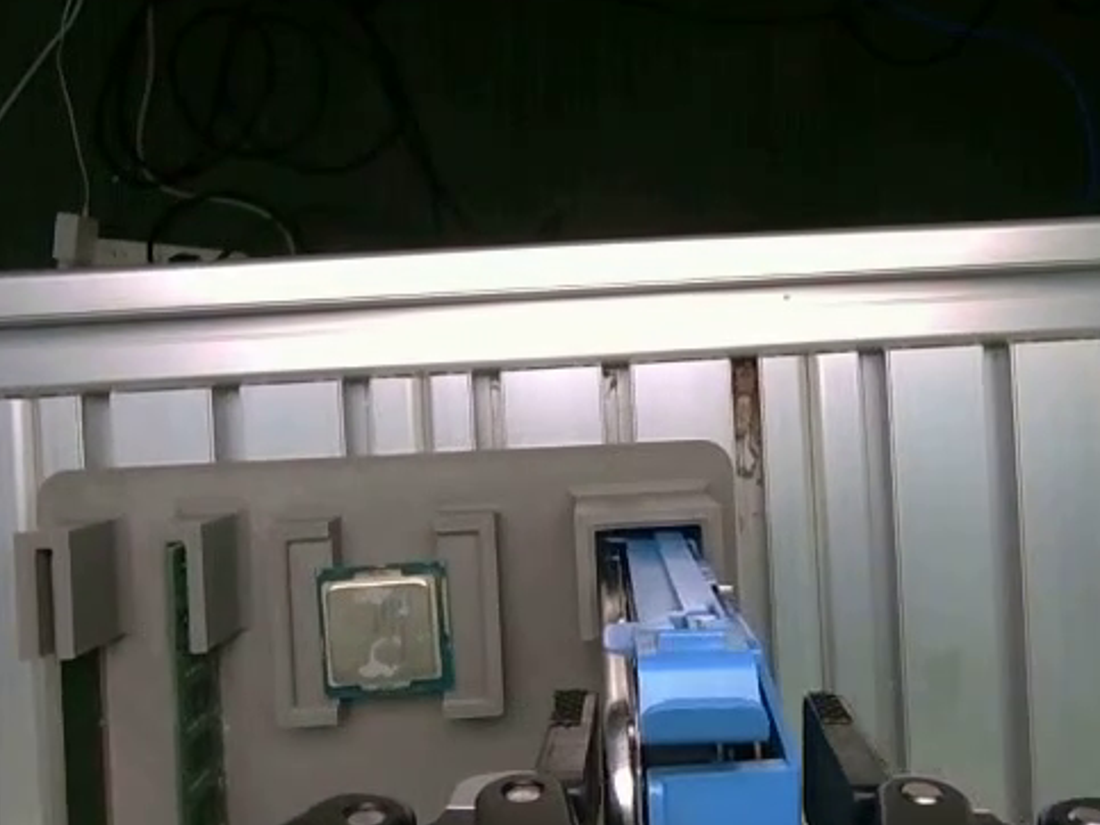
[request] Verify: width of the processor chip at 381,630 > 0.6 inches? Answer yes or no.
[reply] yes
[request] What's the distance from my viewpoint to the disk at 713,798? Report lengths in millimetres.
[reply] 118 millimetres
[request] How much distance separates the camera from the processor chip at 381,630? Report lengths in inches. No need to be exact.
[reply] 10 inches
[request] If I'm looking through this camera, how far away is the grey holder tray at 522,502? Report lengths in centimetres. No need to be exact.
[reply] 27 centimetres
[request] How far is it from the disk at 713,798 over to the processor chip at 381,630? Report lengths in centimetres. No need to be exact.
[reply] 16 centimetres
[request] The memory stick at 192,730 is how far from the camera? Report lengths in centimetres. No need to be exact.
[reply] 25 centimetres
